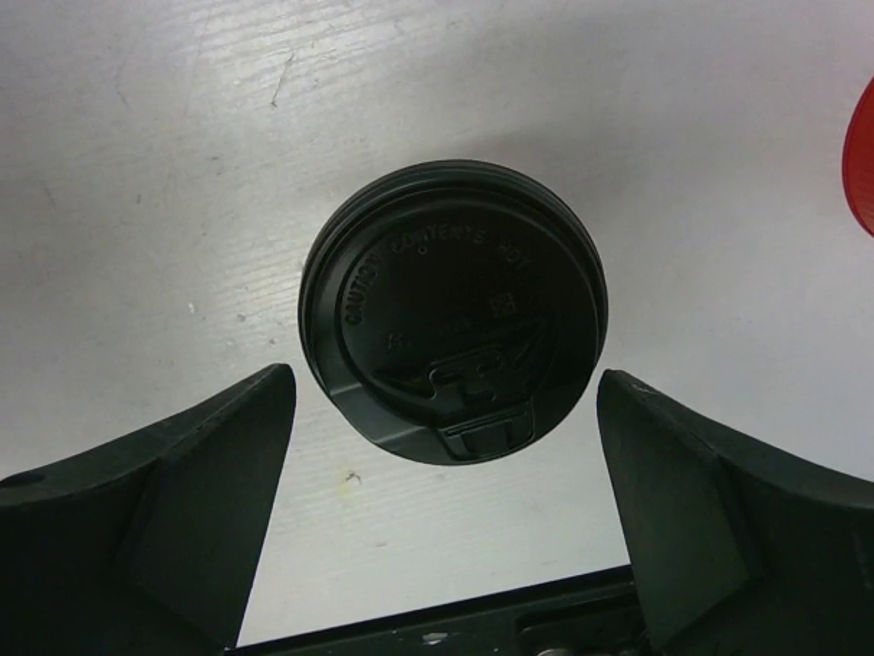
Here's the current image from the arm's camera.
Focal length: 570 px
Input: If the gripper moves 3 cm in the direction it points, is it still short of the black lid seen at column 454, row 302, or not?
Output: no
